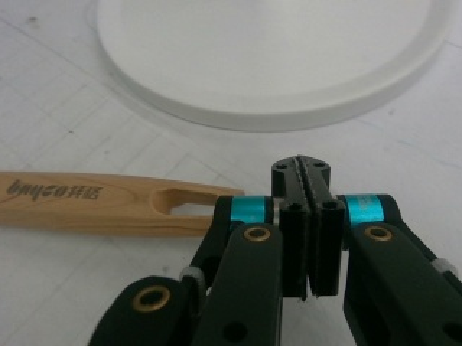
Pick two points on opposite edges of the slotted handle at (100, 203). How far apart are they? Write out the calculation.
True span ≈ 2.2 cm
Edges: (98, 234), (102, 175)
Apparent span = sqrt((102 - 98)^2 + (234 - 175)^2) = 59 px
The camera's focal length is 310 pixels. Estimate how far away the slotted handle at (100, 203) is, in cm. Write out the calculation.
Depth = focal length * true span / apparent span = 310 * 2.2 / 59 = 11.6 cm
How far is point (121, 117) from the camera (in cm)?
15.4
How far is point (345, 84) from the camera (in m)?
0.143
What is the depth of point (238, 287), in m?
0.053
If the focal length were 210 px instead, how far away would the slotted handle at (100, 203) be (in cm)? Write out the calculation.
Depth = focal length * true span / apparent span = 210 * 2.2 / 59 = 7.8 cm
